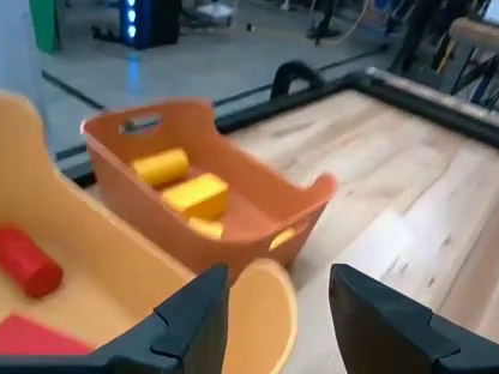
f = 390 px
the small orange bin located at (272, 207) from gripper fingertips	274 mm
fingertip advance needed to reach the yellow block located at (198, 198)	239 mm
distance from fingertips to the red block located at (12, 249)	241 mm
